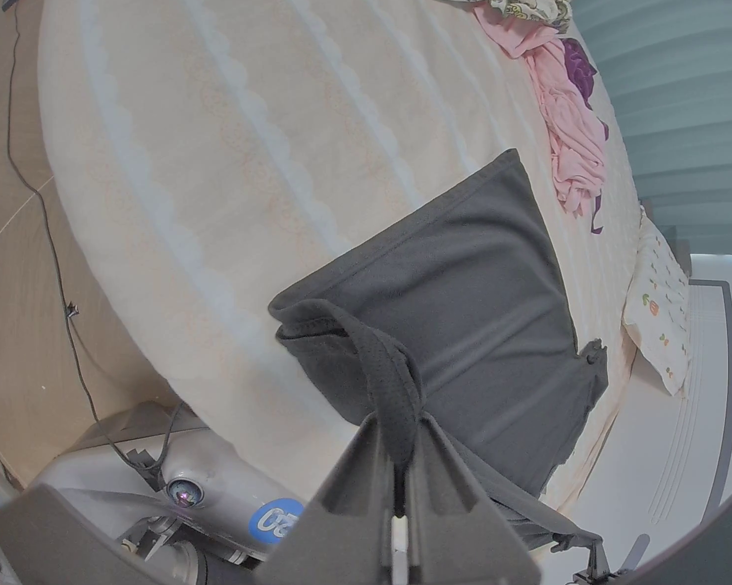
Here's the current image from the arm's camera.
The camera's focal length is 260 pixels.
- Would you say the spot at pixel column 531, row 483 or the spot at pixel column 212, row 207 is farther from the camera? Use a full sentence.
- In this photo, of the spot at pixel column 531, row 483 and the spot at pixel column 212, row 207, the more distant one is the spot at pixel column 531, row 483.
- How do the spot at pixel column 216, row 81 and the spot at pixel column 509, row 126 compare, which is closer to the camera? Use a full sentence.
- When the spot at pixel column 216, row 81 and the spot at pixel column 509, row 126 are compared by distance to the camera, the closer is the spot at pixel column 216, row 81.
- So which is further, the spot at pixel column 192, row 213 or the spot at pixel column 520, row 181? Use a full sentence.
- Out of the spot at pixel column 192, row 213 and the spot at pixel column 520, row 181, the one further from the camera is the spot at pixel column 520, row 181.
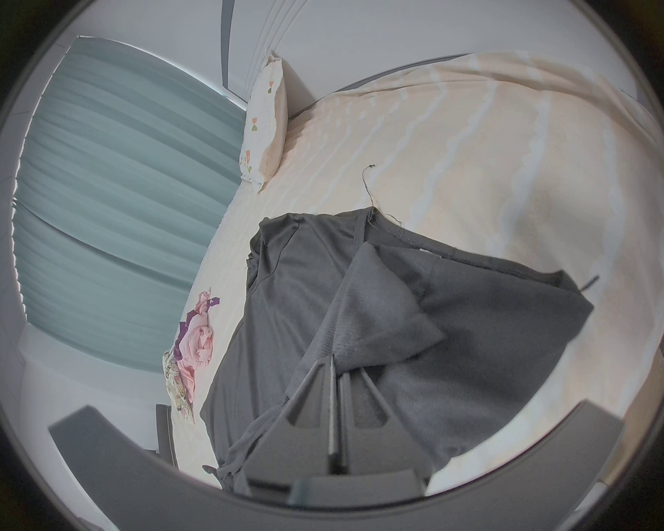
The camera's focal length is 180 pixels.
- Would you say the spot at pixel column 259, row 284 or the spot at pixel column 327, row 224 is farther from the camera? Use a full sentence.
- In this photo, of the spot at pixel column 259, row 284 and the spot at pixel column 327, row 224, the more distant one is the spot at pixel column 259, row 284.
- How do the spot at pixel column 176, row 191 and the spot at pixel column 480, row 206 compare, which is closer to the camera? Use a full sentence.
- When the spot at pixel column 176, row 191 and the spot at pixel column 480, row 206 are compared by distance to the camera, the closer is the spot at pixel column 480, row 206.
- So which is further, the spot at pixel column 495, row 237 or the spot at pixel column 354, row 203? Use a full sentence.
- Out of the spot at pixel column 495, row 237 and the spot at pixel column 354, row 203, the one further from the camera is the spot at pixel column 354, row 203.
